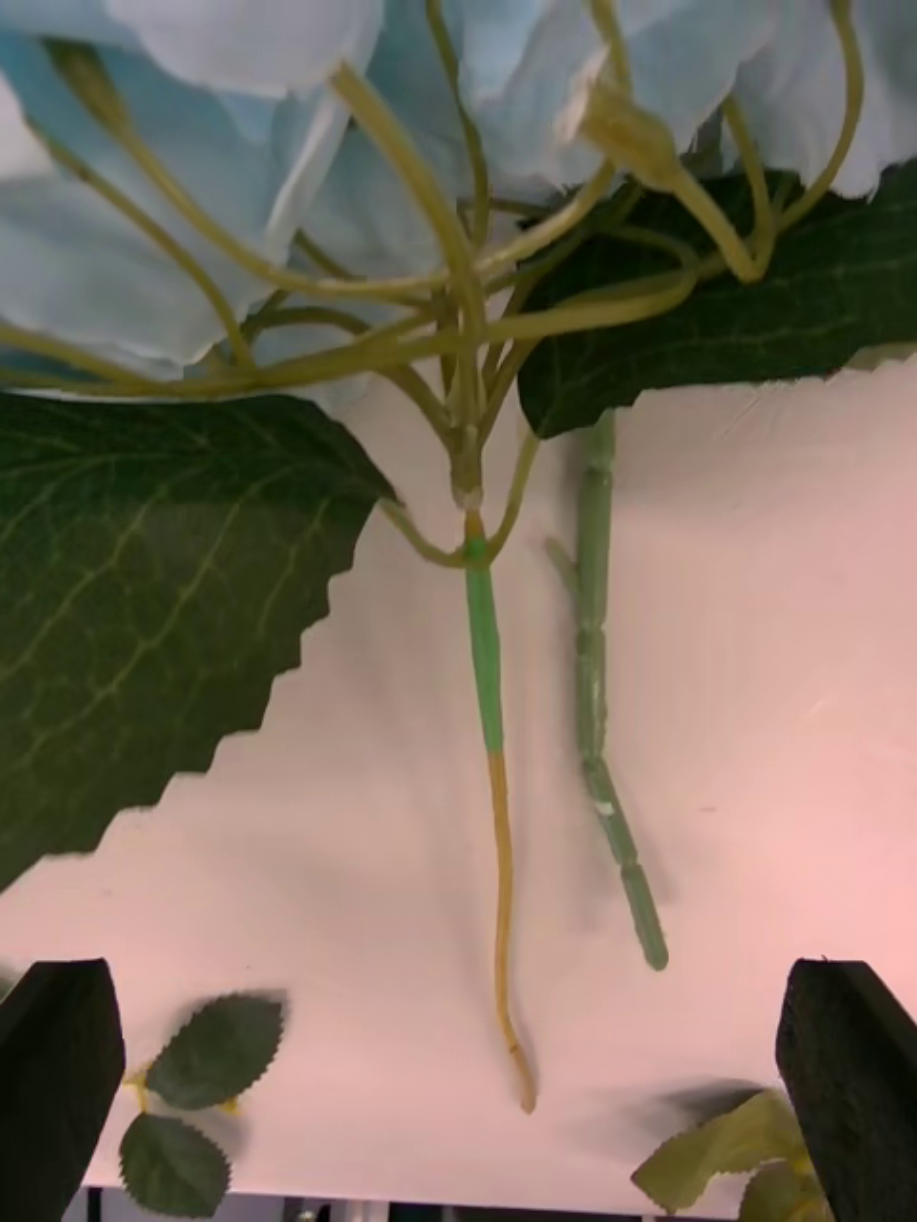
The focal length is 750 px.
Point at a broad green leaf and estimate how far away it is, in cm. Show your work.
Location: (220, 1051)
Edge pixels: (174, 1106), (268, 998)
Size in the image = sqrt((268 - 174)**2 + (1106 - 998)**2) = 143 px
Physical size ~ 4.0 cm
Depth = focal length * physical size / size in the image = 750 * 4.0 / 143 = 21.0 cm
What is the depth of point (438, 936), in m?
0.196
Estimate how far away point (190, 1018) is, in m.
0.204
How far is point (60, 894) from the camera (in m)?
0.180
